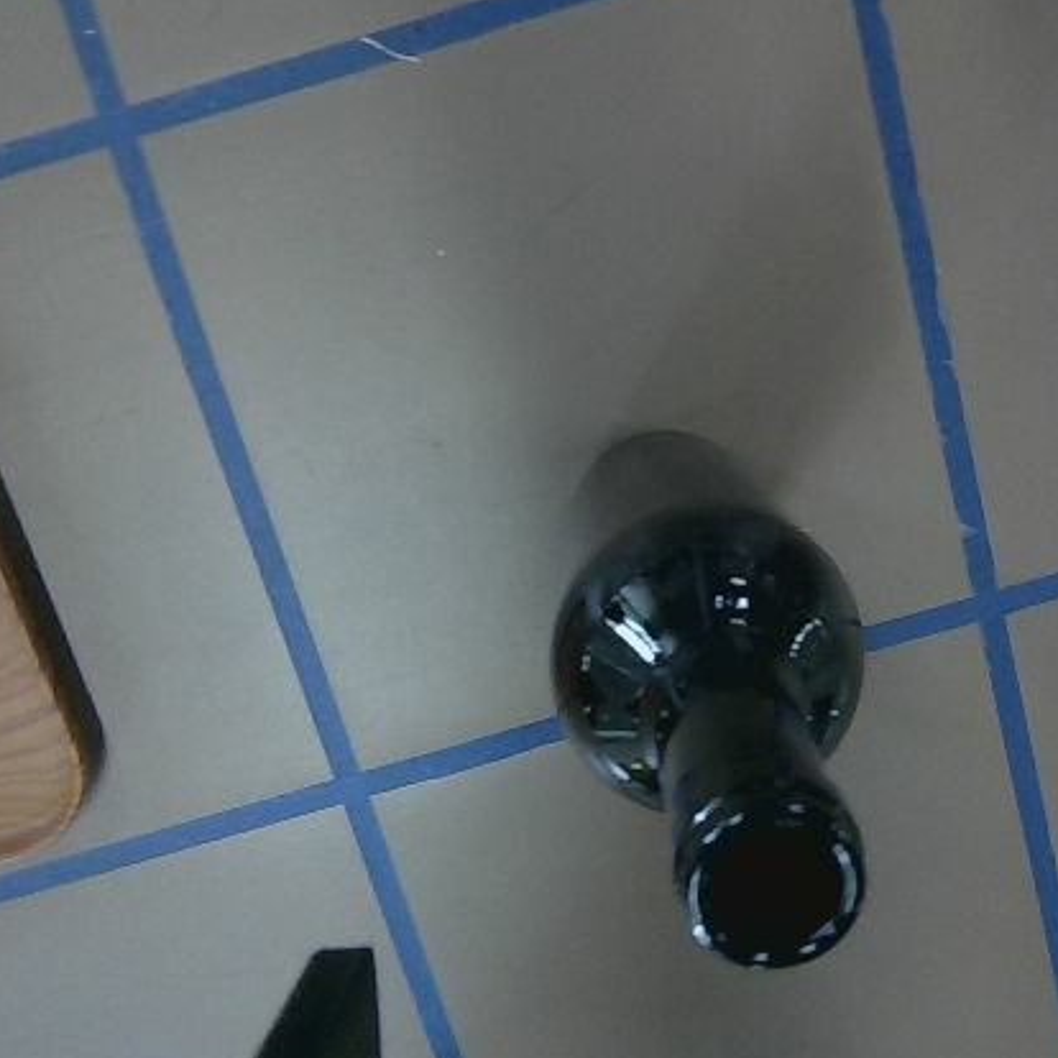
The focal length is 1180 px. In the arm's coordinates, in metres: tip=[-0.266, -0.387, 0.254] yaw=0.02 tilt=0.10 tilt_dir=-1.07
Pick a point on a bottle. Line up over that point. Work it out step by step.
Bottle: pixel (709, 645)
Where the gripper would land: (716, 909)
Gap right in the image ≈ 0.006 m
Gap up in the image ≈ 0.020 m
Image right, in the arm's axes = (cos(yaw), sin(yaw)) = (cos(0.02), sin(0.02)) = (1.000, 0.020)
Image up, in the arm's axes = (-sin(yaw), cos(yaw)) = (-0.020, 1.000)
Move = gap right * image right + gap up * image up = 0.006 * (1.000, 0.020) + 0.020 * (-0.020, 1.000) = (0.006, 0.020) m
Goal = tip + move = (-0.266, -0.387) + (0.006, 0.020) = (-0.260, -0.367) m
Length of the move = sqrt(0.006^2 + 0.020^2) = 0.021 m
Lined up before the move (within 0.02 m)? 0.021 >= 0.02, so no
